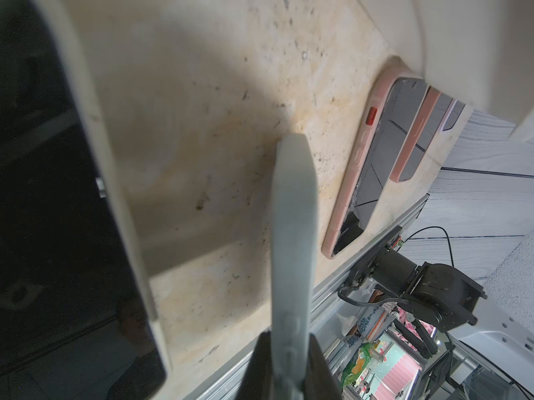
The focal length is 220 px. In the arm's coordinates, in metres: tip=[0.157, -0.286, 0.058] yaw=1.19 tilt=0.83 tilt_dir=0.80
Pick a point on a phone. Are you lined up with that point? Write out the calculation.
Phone: pixel (57, 329)
Spot straight below the gripper: (220, 271)
Offset right in the picture ≈ -0.053 m
Offset up in the picture ≈ 0.035 m (measured parallel to the ground, though from here the point appears below the landing spot)
Picture right, in the arm's axes = (cos(yaw), sin(yaw)) = (cos(1.19), sin(1.19)) = (0.372, 0.928)
Picture up, in the arm's axes = (-sin(yaw), cos(yaw)) = (-0.928, 0.372)
Move = offset right × picture right + offset up × picture up = -0.053 × (0.372, 0.928) + 0.035 × (-0.928, 0.372) = (-0.052, -0.036) m
New position = tip + move = (0.157, -0.286) + (-0.052, -0.036) = (0.105, -0.322) m
Distance to move = √((-0.052)² + (-0.036)²) = 0.063 m
Lined up (within 0.02 m)? 0.063 ≥ 0.02, so no
